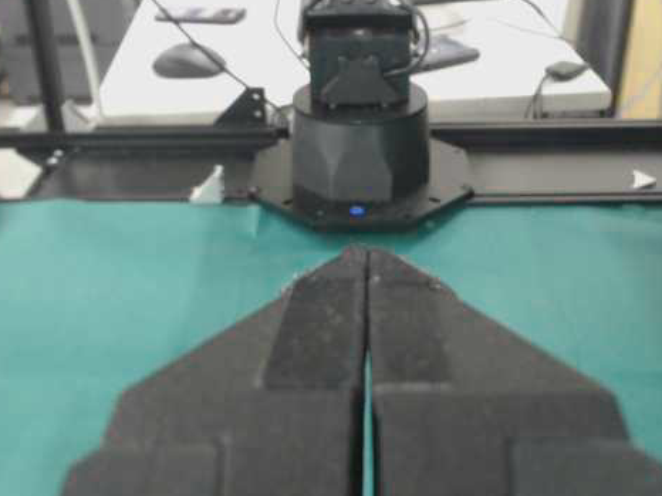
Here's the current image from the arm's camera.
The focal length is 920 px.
How far does the black rail at pixel (600, 168) lie from the point of view of this shot? In cm, please. Say it as you would aloud.
Eighty-nine centimetres
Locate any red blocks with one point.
Red blocks not found
